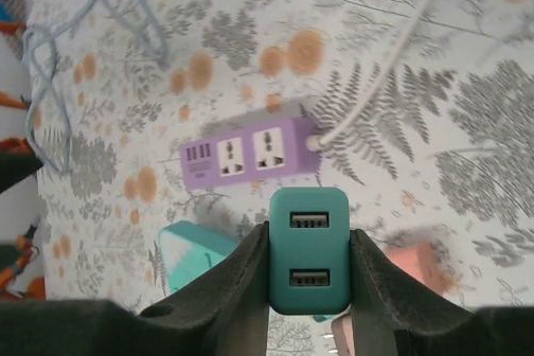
- Across, is the purple socket strip seen at <266, 150> bigger than 3.1 cm? Write 1 for yes and 0 for no.
- 1
- Say the depth of the teal plug seen at <308, 279>.
- 12.8 cm
